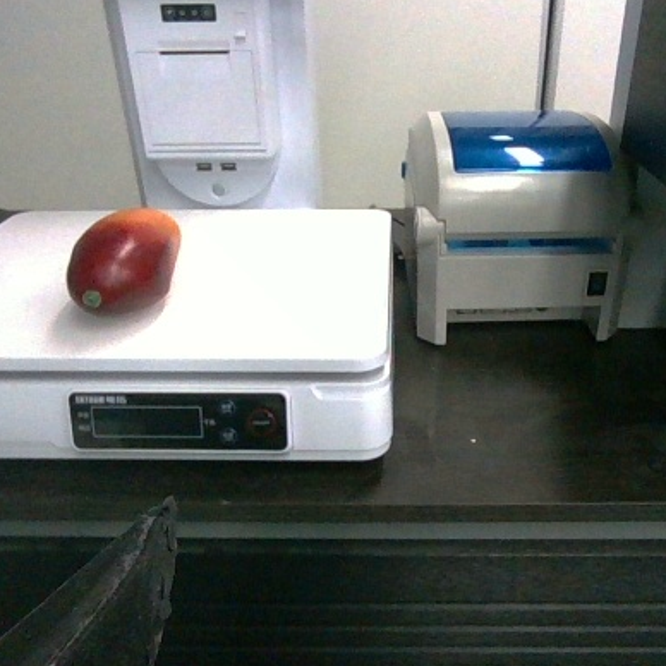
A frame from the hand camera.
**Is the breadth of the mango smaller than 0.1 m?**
yes

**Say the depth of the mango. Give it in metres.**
approx. 0.417 m

